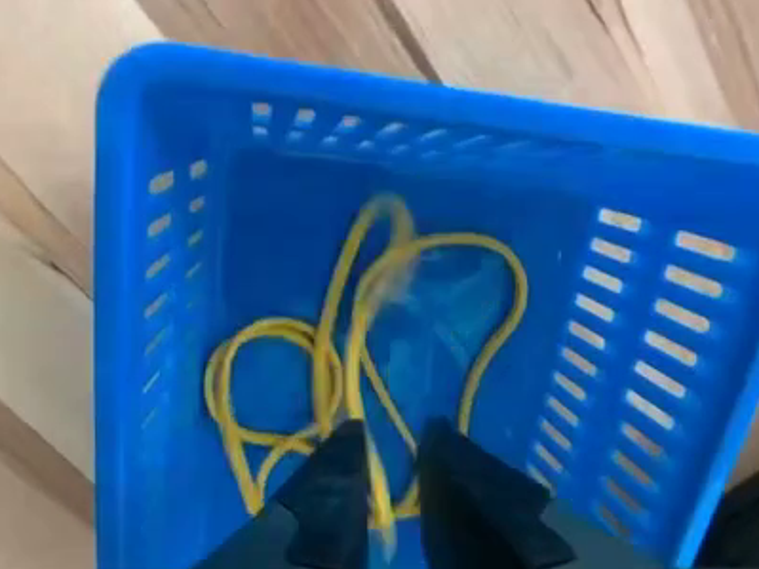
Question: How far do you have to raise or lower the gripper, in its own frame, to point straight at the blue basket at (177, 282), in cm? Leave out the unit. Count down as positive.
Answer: -2.5

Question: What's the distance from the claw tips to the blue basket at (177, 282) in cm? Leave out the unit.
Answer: 5.3

